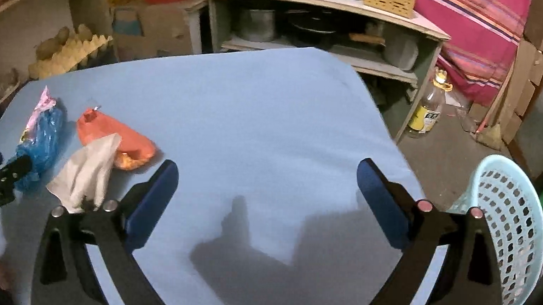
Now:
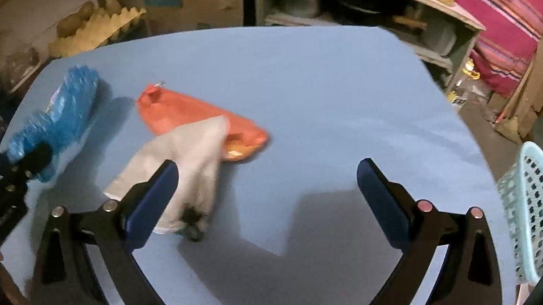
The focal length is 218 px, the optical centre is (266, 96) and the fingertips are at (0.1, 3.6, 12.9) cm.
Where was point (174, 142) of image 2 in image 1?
[86, 151]
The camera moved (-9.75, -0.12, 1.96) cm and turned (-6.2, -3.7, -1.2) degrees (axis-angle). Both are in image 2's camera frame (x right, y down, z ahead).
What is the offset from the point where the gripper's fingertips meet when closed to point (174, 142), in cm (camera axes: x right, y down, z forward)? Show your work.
Match in image 1: (86, 151)
Lens distortion: too large to triangulate
Estimated depth: about 15.0 cm
Right of the camera: about -6.9 cm
Down from the camera: about 3.4 cm
Offset = (right, down, depth) - fingertips = (-6.9, 3.4, 15.0) - (0.1, 3.6, 12.9) = (-7.0, -0.2, 2.1) cm
Between the fingers? no
